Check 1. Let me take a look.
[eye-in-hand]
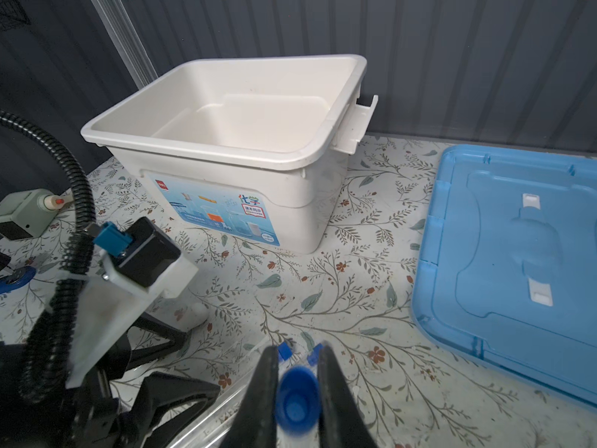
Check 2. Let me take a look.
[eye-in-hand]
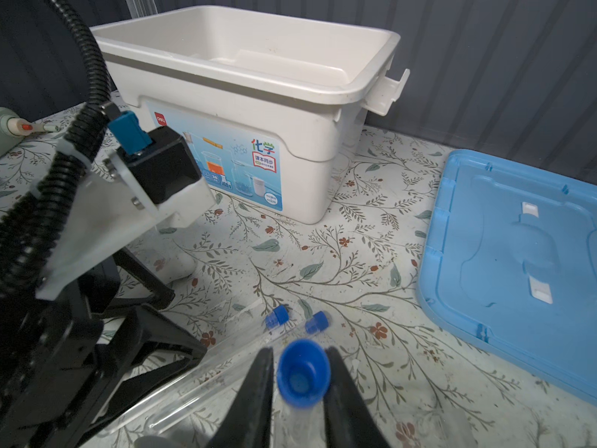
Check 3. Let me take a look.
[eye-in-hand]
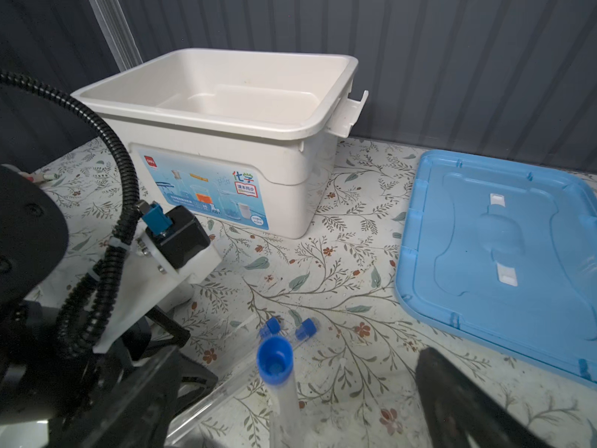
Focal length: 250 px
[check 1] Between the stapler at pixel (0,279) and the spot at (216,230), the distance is 352 mm.
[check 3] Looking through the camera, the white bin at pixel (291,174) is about 269 mm away.
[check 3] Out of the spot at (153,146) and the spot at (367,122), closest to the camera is the spot at (153,146).
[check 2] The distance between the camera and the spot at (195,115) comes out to 274 mm.
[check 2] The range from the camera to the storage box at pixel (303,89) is 190 mm.
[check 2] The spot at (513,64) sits 399 mm from the camera.
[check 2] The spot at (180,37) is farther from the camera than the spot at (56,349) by 274 mm.
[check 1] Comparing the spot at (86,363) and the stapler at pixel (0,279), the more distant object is the stapler at pixel (0,279).
